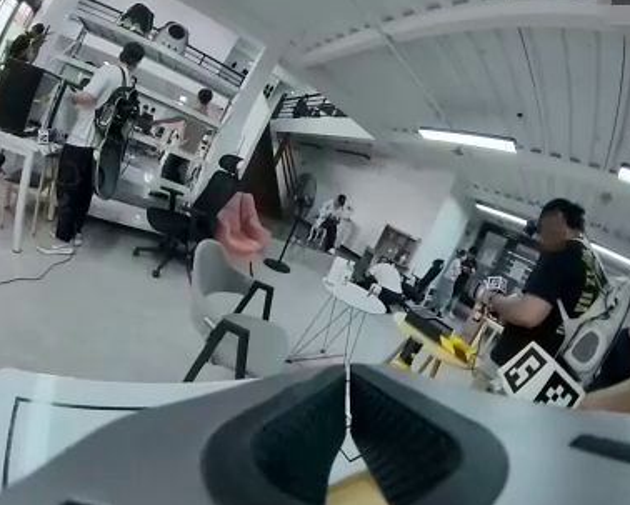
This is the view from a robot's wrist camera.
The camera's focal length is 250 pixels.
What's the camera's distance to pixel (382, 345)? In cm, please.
260.2 cm

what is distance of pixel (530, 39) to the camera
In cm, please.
104.7 cm

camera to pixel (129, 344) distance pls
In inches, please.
51.2 in

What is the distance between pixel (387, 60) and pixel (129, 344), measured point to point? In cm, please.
343.0 cm

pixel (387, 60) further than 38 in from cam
yes

